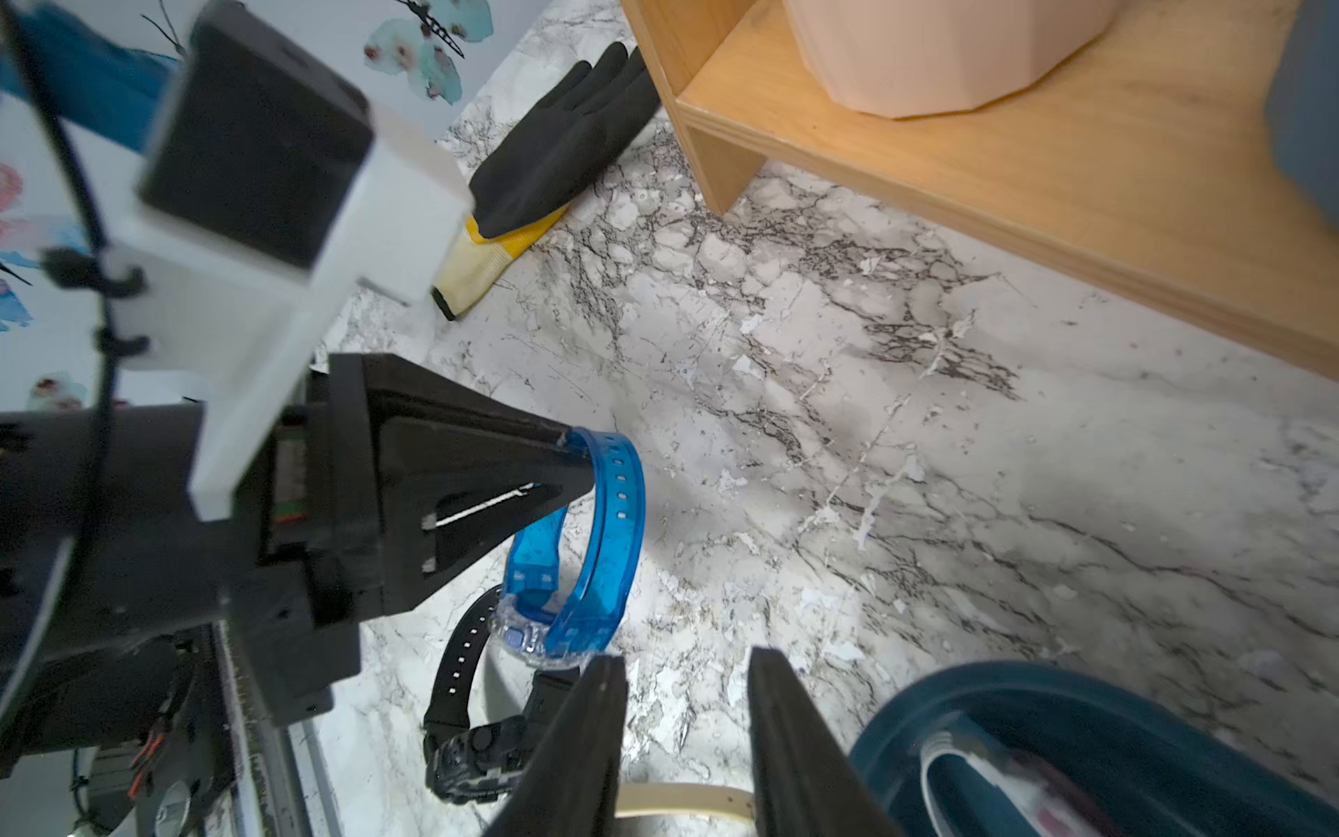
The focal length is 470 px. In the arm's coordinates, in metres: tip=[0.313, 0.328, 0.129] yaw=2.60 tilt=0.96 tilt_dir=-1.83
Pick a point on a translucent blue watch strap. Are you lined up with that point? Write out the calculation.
Translucent blue watch strap: at (574, 635)
Where the gripper would land if it went straight down: (781, 667)
Offset right in the picture ≈ -0.047 m
Offset up in the picture ≈ 0.009 m
Picture right, in the arm's axes = (cos(yaw), sin(yaw)) = (cos(2.60), sin(2.60)) = (-0.857, 0.516)
Picture up, in the arm's axes = (-sin(yaw), cos(yaw)) = (-0.516, -0.857)
Move = offset right × picture right + offset up × picture up = -0.047 × (-0.857, 0.516) + 0.009 × (-0.516, -0.857) = (0.036, -0.032) m
New position = tip + move = (0.313, 0.328) + (0.036, -0.032) = (0.349, 0.296) m
Distance to move = √(0.036² + (-0.032)²) = 0.048 m
Lined up (within 0.02 m)? 0.048 ≥ 0.02, so no
